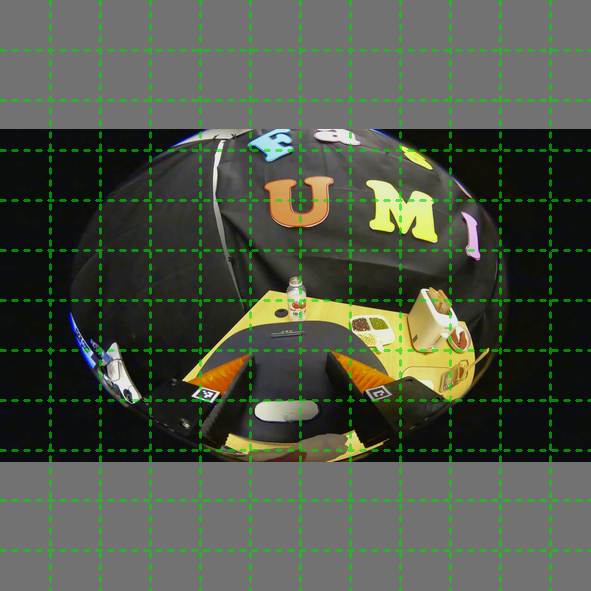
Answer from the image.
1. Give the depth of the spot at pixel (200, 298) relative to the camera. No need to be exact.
It's roughly 71 cm from the lens.
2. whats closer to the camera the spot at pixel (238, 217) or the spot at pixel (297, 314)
Pretty sure it's the spot at pixel (297, 314).
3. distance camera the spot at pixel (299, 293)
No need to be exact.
Maybe 41 cm.
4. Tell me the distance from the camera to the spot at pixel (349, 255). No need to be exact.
Somewhere near 53 cm.
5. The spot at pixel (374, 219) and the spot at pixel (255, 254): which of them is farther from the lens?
The spot at pixel (255, 254), by depth.
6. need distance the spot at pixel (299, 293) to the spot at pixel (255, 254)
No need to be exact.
Just about 43 cm.
